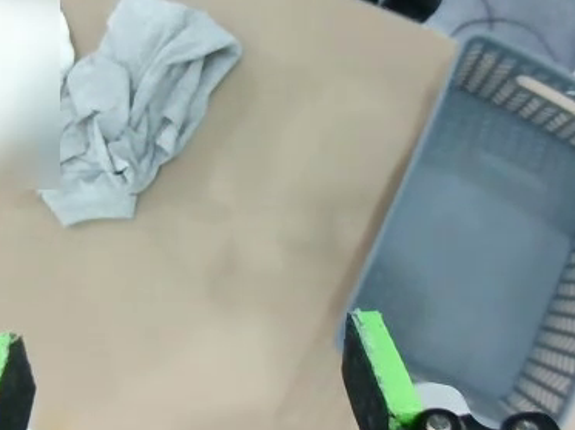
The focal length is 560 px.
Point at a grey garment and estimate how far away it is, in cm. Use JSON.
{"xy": [134, 97], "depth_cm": 55.8}
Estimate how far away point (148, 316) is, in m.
0.58
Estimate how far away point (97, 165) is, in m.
0.58
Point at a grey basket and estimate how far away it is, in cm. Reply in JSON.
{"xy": [494, 275], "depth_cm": 52.3}
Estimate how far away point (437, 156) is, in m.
0.55
